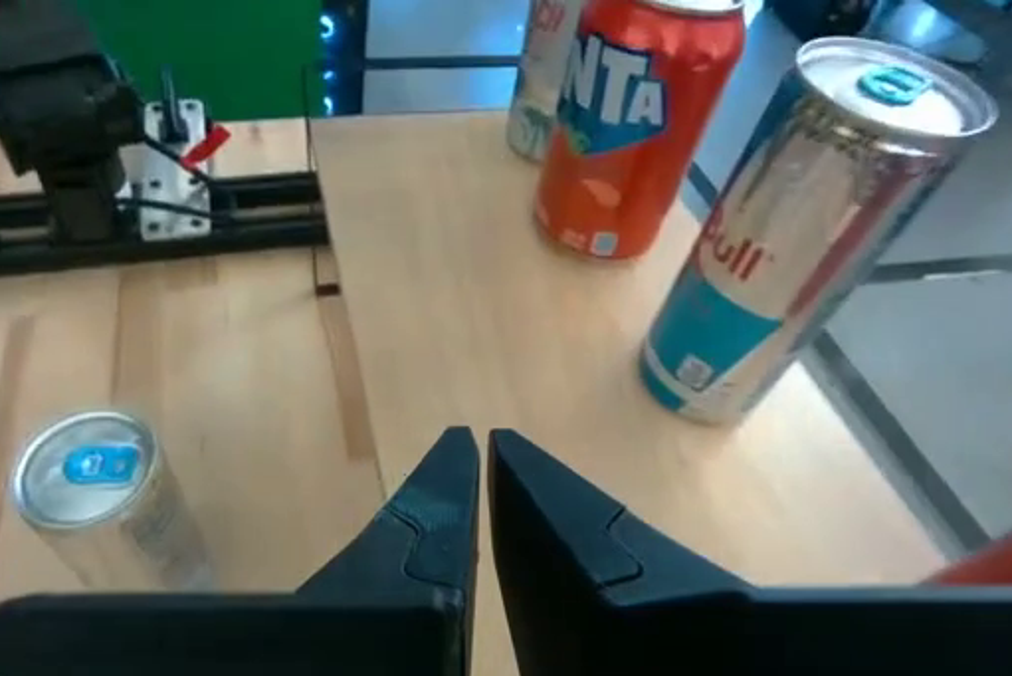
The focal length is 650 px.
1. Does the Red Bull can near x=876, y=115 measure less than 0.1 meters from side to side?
yes
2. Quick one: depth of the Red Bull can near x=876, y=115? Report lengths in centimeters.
16.5 centimeters
